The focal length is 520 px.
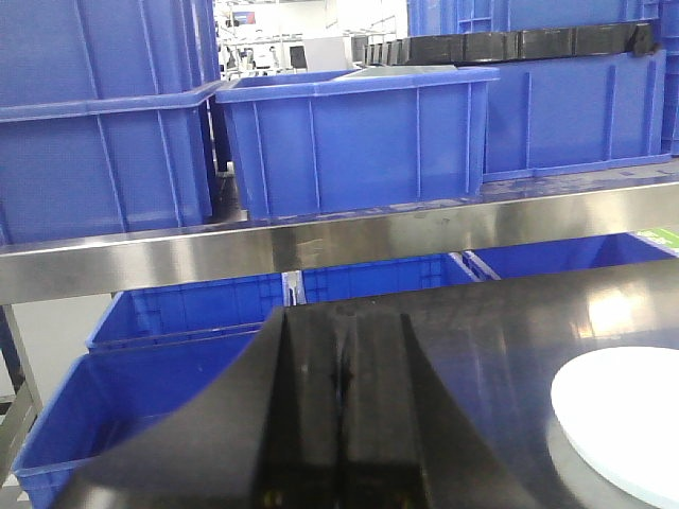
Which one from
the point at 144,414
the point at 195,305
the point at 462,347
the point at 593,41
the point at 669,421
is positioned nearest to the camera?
the point at 669,421

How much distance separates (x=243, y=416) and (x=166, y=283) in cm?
56.9

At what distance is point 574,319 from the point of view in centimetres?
56.3

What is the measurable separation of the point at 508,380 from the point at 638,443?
11.0cm

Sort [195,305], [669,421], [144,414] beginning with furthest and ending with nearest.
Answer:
[195,305] > [144,414] > [669,421]

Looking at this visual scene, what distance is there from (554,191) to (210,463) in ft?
2.206

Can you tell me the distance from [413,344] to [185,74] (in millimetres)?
586

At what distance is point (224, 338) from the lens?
42.93 inches

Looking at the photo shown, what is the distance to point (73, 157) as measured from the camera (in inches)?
23.75

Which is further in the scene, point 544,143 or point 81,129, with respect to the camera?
point 544,143

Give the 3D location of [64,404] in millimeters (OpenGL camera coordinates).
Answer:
(-457, -303, -923)

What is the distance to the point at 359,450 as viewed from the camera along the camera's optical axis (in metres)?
0.075

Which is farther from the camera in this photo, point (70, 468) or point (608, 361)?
point (70, 468)

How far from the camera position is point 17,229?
0.624m

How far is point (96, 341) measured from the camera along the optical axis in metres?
1.089

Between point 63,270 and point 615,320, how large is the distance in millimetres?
605

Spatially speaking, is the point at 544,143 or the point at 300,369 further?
the point at 544,143

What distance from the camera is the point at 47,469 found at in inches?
30.32

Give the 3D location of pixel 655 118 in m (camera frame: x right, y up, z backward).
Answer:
(0.487, 0.168, -0.778)

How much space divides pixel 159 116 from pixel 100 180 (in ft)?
0.349

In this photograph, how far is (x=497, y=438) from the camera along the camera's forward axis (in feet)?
1.329

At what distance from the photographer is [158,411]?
110.8 cm

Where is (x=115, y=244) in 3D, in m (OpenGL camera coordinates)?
(-0.238, -0.014, -0.594)
